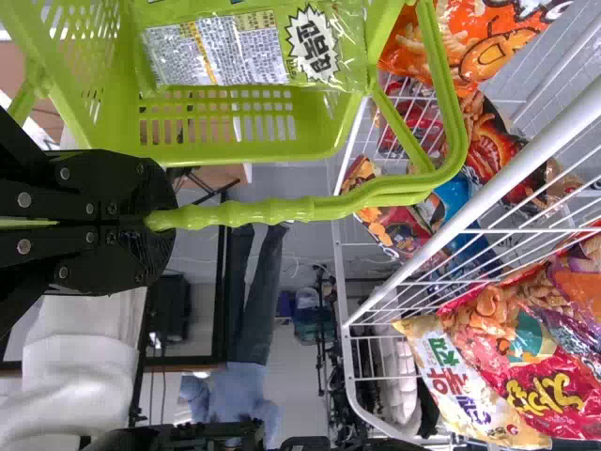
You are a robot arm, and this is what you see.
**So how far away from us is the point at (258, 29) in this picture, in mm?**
287 mm, roughly.

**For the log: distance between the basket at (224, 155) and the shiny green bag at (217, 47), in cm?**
About 10.2 cm.

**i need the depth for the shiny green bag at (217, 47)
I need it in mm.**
Its depth is about 304 mm.

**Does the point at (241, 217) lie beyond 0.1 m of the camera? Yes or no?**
Yes

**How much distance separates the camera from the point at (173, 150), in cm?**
Its depth is about 36.5 cm.

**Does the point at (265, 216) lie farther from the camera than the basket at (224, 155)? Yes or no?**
No

